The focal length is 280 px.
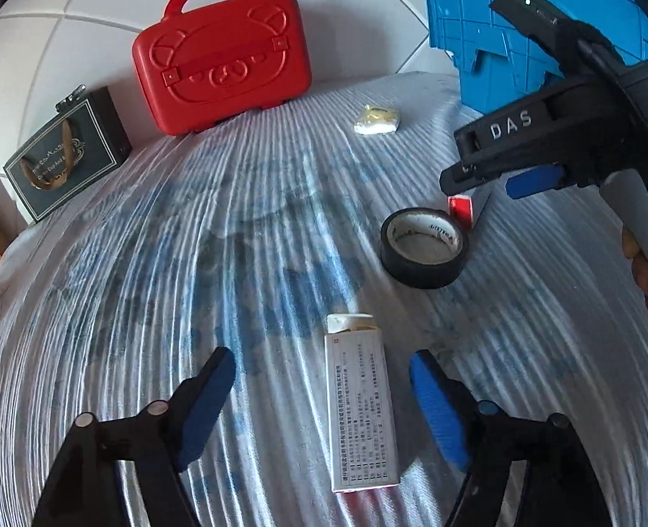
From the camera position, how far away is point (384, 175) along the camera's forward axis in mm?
237

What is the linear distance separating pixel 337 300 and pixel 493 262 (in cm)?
10.5

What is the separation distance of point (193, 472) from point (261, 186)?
0.234 metres

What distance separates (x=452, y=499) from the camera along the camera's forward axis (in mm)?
76

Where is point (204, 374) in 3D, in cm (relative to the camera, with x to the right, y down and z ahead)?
(-4.1, 3.8, 8.4)

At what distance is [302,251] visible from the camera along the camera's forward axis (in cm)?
18.5

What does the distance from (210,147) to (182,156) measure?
0.044 m

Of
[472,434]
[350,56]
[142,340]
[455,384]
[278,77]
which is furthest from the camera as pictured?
[350,56]

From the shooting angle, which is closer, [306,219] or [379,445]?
[379,445]

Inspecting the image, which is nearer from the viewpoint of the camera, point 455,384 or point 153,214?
point 455,384

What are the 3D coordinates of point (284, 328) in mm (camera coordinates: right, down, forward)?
(-22, 35, 147)

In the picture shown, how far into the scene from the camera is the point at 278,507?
0.276 ft

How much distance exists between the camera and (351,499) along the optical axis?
84 millimetres

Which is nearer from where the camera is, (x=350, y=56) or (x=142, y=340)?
(x=142, y=340)

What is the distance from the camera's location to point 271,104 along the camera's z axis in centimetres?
44.2

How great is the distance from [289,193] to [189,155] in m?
0.224

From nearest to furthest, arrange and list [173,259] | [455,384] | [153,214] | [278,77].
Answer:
1. [455,384]
2. [173,259]
3. [153,214]
4. [278,77]

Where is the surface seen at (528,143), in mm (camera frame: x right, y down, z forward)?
(79, -48, 80)

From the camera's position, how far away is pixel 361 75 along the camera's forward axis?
1.952 feet

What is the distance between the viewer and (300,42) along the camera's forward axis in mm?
363

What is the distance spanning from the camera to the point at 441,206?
20.1 centimetres

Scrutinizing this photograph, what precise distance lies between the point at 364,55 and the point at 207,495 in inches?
31.73

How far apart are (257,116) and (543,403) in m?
0.515
